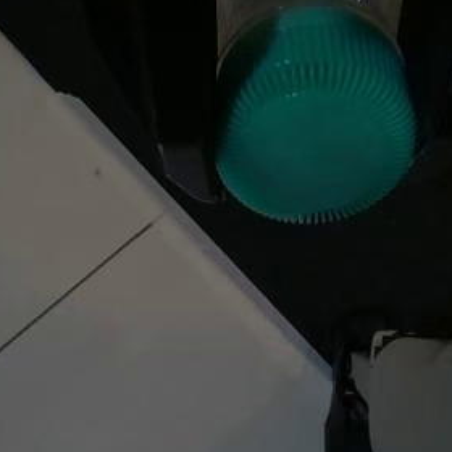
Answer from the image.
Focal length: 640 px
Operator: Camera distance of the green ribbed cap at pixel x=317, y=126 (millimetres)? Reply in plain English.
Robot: Along the camera's viewing axis, the green ribbed cap at pixel x=317, y=126 is 81 mm out.
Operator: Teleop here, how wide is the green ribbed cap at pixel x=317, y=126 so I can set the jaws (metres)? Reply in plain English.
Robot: Measured across, the green ribbed cap at pixel x=317, y=126 comes to 0.024 m.
